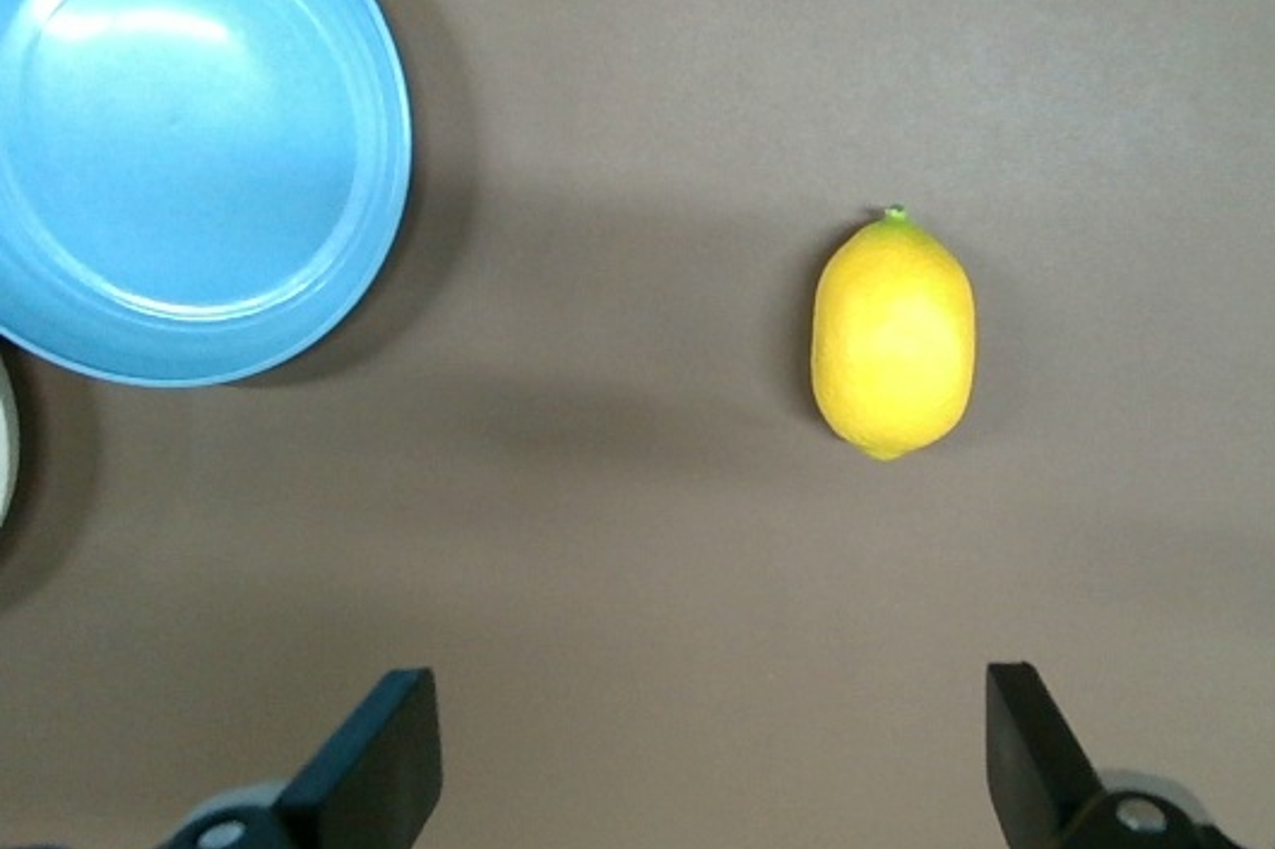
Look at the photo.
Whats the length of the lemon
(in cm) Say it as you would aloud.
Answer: nine centimetres
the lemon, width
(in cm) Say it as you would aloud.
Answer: six centimetres
